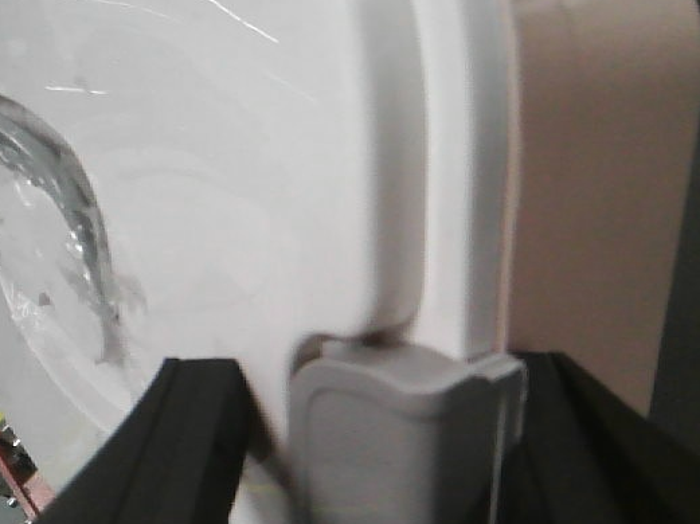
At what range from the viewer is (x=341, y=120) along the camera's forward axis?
87 mm

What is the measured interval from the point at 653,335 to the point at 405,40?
3.27 inches

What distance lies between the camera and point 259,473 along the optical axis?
0.120 m

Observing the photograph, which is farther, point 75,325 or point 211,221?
point 75,325

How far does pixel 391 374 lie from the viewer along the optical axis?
0.089 m

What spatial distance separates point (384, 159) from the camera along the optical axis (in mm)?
87

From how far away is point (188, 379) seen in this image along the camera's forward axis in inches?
4.07

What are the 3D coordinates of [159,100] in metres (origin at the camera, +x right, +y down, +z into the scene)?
(-0.033, -0.028, 0.115)

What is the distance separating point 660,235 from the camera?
0.118 m

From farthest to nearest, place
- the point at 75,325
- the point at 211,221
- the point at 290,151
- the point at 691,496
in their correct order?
the point at 75,325, the point at 211,221, the point at 290,151, the point at 691,496

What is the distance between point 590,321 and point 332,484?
50 mm

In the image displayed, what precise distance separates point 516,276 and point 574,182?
1.6 cm

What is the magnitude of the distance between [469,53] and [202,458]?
6.1cm

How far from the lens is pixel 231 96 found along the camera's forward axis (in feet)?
0.337

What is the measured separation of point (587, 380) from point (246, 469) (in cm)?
6.1

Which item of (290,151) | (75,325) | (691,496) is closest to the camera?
(691,496)

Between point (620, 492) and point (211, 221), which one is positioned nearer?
point (620, 492)

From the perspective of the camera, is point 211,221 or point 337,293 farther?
point 211,221

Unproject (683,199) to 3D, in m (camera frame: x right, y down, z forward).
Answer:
(0.061, -0.012, 0.122)

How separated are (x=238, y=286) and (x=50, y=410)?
22.3 cm

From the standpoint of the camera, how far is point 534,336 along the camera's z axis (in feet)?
0.335

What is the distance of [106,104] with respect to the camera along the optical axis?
12.9cm

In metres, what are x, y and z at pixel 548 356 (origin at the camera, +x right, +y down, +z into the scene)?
(0.030, 0.014, 0.101)
